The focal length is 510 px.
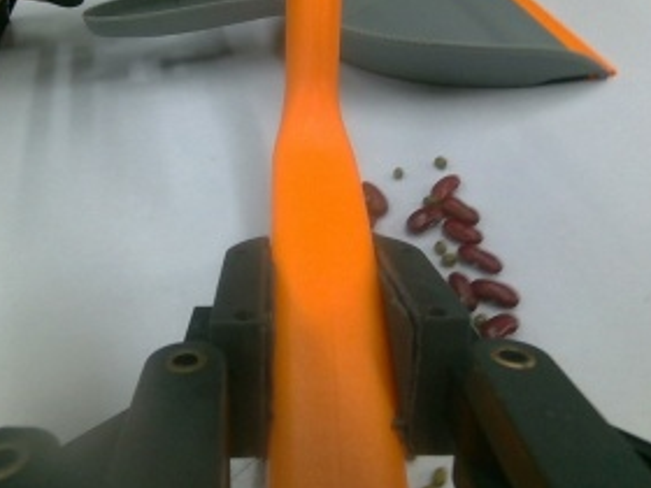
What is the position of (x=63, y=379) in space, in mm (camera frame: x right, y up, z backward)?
(-88, -46, -160)

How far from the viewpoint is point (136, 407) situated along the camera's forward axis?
59 mm

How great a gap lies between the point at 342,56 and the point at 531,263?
0.151 m

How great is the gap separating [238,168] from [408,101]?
93 millimetres

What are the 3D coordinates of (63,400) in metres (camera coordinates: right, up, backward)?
(-0.085, -0.051, -0.155)

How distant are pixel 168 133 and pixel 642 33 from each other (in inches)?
10.16

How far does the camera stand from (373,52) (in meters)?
0.255

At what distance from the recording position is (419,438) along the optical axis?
3.10 inches

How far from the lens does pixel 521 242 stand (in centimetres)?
19.3

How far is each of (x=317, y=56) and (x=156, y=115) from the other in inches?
6.84

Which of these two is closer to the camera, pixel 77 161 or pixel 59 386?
pixel 59 386

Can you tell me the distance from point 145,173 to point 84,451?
0.608 ft

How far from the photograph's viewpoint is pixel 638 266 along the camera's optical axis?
185mm

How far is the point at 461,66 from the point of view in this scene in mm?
249

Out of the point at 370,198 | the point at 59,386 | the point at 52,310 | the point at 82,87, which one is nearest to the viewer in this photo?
the point at 59,386

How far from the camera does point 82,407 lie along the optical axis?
153mm

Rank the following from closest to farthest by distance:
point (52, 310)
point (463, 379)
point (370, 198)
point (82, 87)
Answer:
1. point (463, 379)
2. point (52, 310)
3. point (370, 198)
4. point (82, 87)

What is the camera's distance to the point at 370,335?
8.7cm

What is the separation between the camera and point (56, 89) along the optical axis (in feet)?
0.917

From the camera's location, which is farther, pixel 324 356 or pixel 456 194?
pixel 456 194

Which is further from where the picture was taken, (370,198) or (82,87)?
(82,87)

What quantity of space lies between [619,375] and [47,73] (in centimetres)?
32.4

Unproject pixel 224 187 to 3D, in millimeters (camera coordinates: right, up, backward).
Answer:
(-45, 25, -220)
